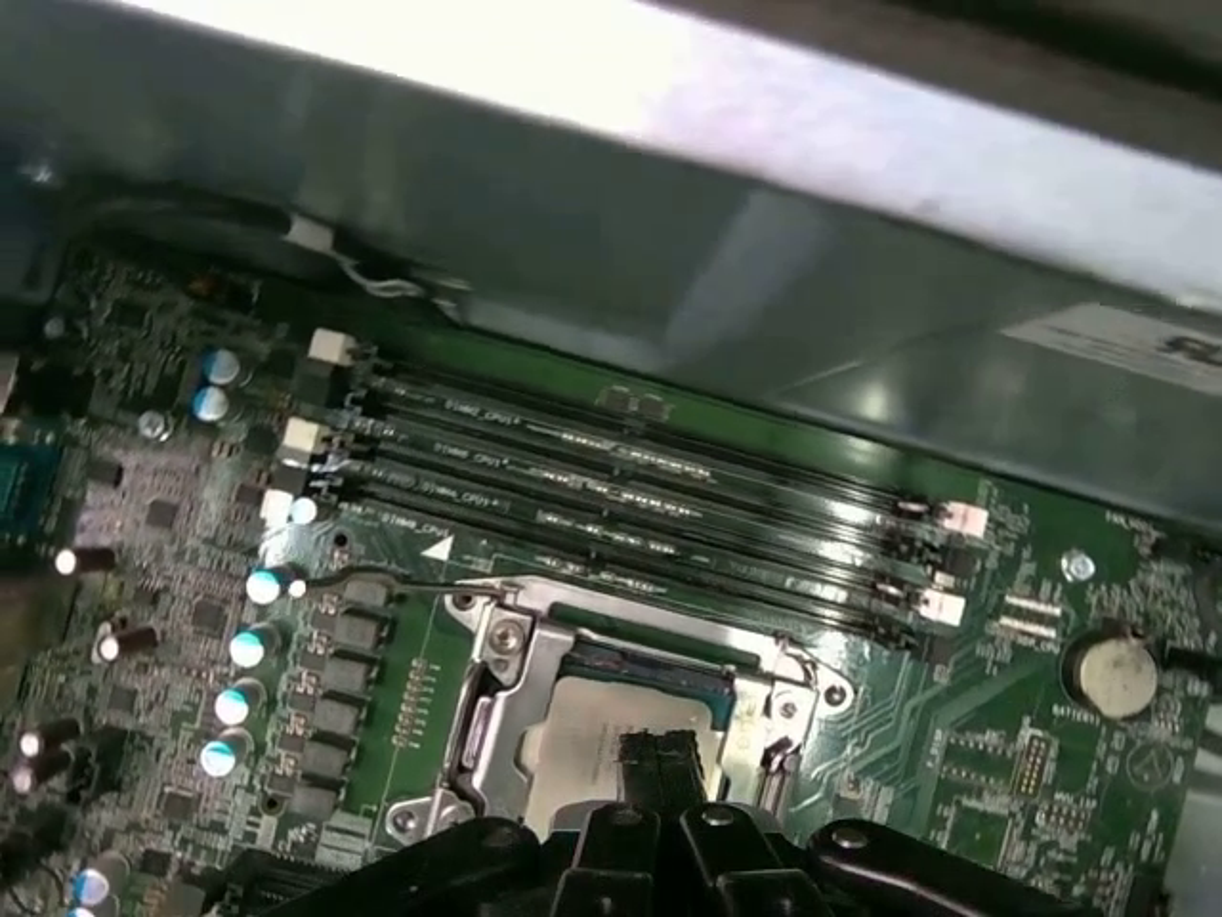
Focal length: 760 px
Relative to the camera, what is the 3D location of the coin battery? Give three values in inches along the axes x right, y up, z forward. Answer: [4.9, -1.9, 7.2]
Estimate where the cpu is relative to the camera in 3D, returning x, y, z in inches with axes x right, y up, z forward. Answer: [-0.3, -2.5, 6.9]
